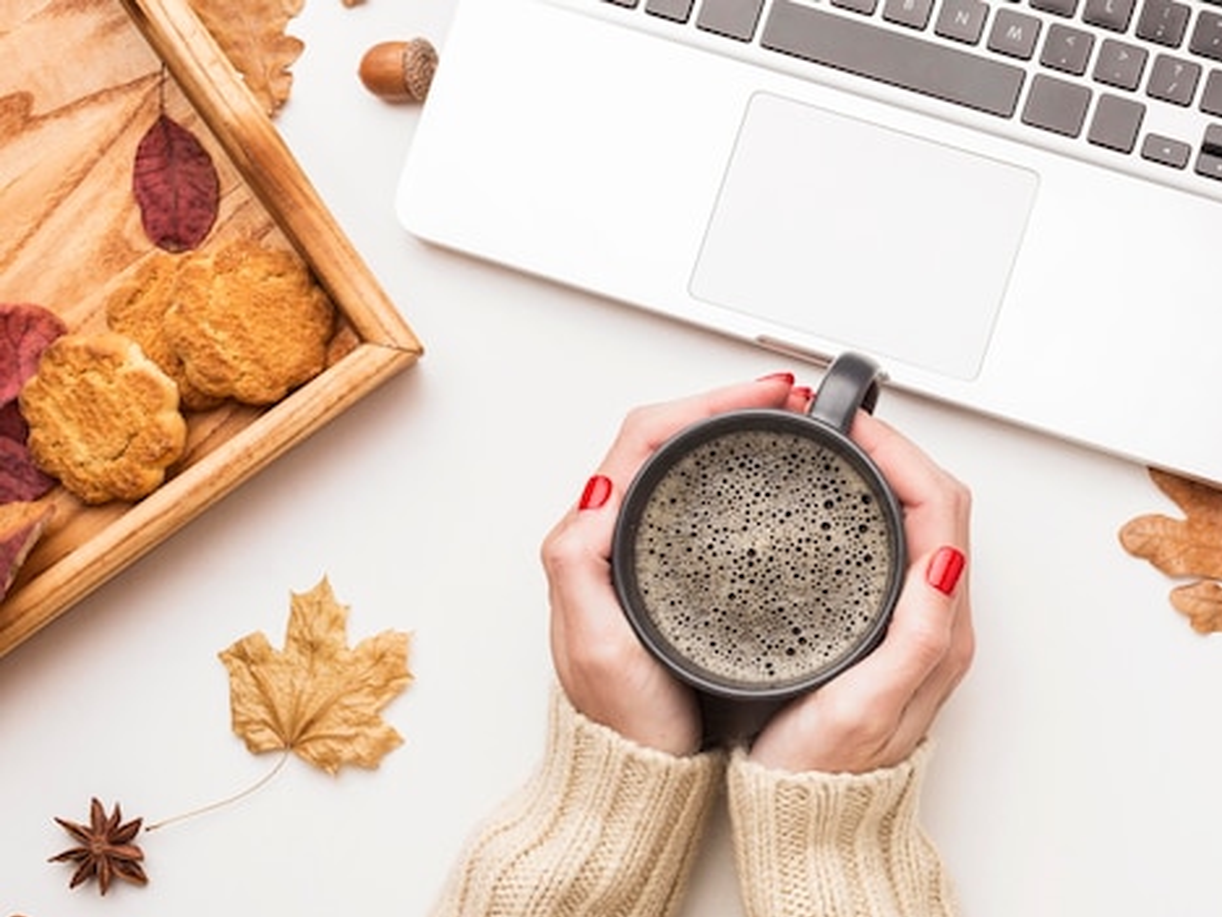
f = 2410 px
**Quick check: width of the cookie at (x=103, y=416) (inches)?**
2.5 in

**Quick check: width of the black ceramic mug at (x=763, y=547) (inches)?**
3.7 in

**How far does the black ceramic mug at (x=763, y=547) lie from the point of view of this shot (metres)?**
0.791 m

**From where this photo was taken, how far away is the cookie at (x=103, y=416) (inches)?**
33.1 in

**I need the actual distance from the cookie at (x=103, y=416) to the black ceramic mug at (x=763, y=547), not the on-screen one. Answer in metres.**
0.241 m

